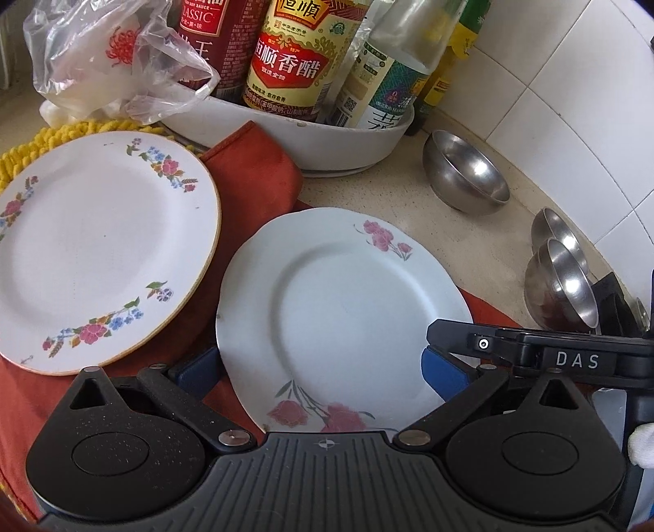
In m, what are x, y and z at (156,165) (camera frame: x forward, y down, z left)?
(0.174, -0.075, 0.115)

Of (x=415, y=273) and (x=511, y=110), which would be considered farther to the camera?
(x=511, y=110)

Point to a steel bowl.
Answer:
(466, 175)

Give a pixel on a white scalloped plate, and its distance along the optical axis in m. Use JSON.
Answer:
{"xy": [338, 311], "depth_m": 0.190}

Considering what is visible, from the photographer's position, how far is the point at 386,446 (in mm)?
58

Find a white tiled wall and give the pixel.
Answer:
(572, 102)

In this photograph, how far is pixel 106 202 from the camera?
0.153 meters

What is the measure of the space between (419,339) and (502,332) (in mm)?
76

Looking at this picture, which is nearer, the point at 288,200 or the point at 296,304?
the point at 296,304

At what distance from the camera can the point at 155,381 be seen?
8.0cm

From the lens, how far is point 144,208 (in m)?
0.161

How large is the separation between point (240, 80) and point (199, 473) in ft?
0.807

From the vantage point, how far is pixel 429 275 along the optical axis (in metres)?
0.227

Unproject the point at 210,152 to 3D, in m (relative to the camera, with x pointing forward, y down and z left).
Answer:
(0.187, -0.085, 0.080)

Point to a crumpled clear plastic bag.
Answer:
(106, 65)

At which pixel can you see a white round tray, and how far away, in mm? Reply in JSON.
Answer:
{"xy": [348, 144], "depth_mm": 228}

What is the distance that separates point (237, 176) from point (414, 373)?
0.177 m

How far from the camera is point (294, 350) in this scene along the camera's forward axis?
0.540 ft

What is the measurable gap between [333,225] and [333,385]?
111 millimetres

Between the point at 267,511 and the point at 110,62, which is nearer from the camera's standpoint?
the point at 267,511

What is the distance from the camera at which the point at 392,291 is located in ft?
0.700

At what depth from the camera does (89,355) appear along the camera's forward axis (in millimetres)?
103
